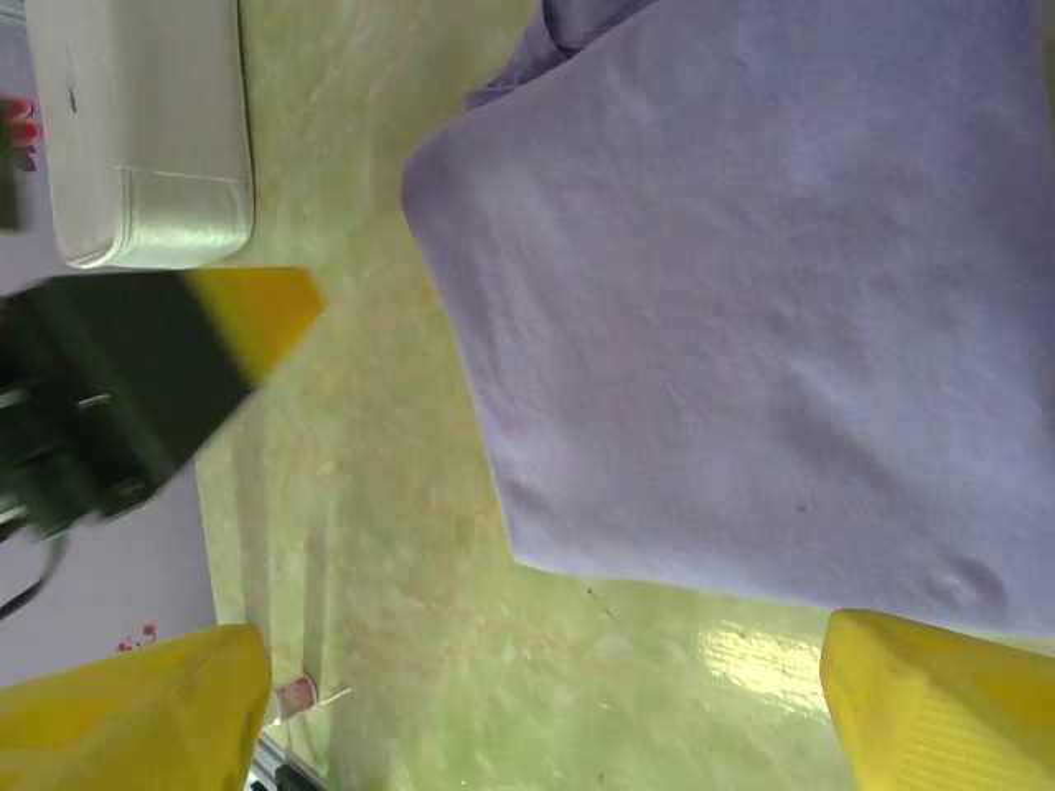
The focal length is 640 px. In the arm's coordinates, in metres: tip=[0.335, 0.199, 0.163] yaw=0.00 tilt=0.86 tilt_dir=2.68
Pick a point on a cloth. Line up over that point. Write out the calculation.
Cloth: at (737, 239)
Where the gripper would land: (864, 491)
Gap right in the image ≈ -0.034 m
Gap up in the image ≈ 0.072 m
Image right, in the arm's axes = (cos(yaw), sin(yaw)) = (cos(0.00), sin(0.00)) = (1.000, 0.000)
Image up, in the arm's axes = (-sin(yaw), cos(yaw)) = (0.000, 1.000)
Move = gap right * image right + gap up * image up = -0.034 * (1.000, 0.000) + 0.072 * (0.000, 1.000) = (-0.034, 0.072) m
New position = tip + move = (0.335, 0.199) + (-0.034, 0.072) = (0.301, 0.271) m
Length of the move = sqrt((-0.034)^2 + 0.072^2) = 0.080 m
Already lined up (within 0.02 m)? 0.080 >= 0.02, so no
